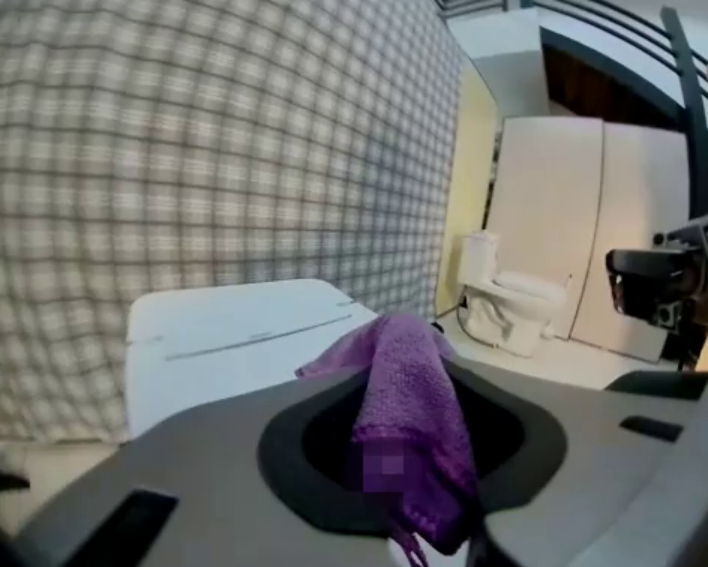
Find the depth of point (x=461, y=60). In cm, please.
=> approx. 83cm
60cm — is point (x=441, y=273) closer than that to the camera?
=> no
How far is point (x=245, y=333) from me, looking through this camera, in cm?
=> approx. 33cm
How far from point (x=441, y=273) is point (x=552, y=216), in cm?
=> approx. 106cm
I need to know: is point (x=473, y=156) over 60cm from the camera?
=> yes
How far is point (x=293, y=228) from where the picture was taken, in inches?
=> approx. 24in
